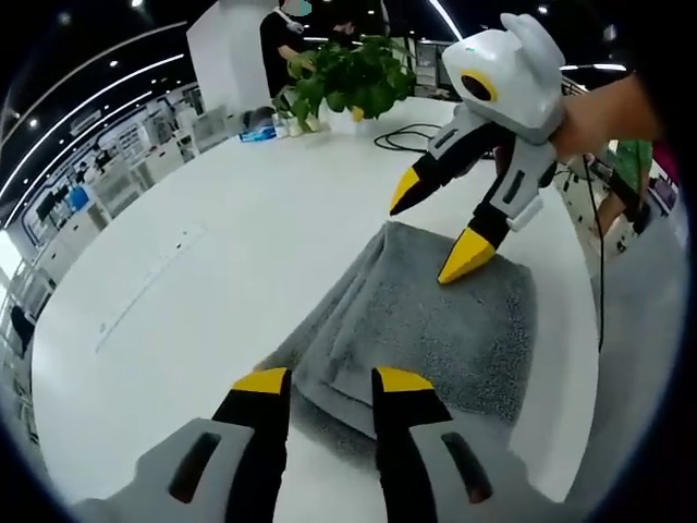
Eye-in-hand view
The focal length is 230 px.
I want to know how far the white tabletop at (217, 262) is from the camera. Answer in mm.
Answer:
About 274 millimetres
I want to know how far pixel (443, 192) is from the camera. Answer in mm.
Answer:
About 329 millimetres
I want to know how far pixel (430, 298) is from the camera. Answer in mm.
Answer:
About 159 millimetres
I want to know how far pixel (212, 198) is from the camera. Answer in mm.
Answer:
About 413 millimetres
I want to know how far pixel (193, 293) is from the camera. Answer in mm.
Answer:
About 241 millimetres
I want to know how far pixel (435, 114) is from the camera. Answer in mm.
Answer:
About 778 millimetres
